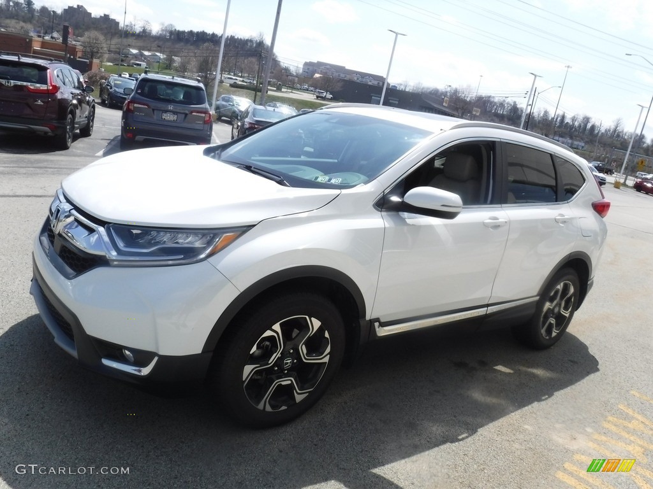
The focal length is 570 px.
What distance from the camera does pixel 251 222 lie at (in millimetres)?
2783

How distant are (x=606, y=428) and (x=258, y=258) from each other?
2.76m

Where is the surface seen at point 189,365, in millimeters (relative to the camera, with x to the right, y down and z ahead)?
(-641, 567, 2660)

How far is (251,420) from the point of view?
3.01 metres

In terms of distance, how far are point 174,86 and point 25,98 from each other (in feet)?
9.36

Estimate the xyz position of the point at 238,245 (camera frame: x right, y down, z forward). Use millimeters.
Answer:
(-419, 5, 2705)

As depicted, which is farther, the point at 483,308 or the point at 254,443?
the point at 483,308

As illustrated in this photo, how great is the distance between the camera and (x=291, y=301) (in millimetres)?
2902

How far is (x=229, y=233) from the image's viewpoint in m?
2.70

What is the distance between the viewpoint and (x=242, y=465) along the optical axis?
9.18 feet

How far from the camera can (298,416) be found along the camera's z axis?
323 centimetres

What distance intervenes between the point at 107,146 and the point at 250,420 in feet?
37.4

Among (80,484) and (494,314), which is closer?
(80,484)

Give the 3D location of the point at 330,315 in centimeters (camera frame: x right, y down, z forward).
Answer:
(2, 39, 311)

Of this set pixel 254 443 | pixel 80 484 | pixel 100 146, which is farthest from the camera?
pixel 100 146

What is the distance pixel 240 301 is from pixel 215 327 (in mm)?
164

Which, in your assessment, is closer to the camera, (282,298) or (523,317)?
(282,298)

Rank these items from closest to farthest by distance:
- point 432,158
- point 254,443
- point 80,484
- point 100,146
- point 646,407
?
point 80,484 → point 254,443 → point 432,158 → point 646,407 → point 100,146

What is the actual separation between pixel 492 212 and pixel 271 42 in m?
32.7

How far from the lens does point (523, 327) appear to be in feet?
15.9

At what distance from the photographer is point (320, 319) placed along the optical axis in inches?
121

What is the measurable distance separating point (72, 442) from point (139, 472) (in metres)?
0.40

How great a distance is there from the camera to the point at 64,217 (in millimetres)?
2967
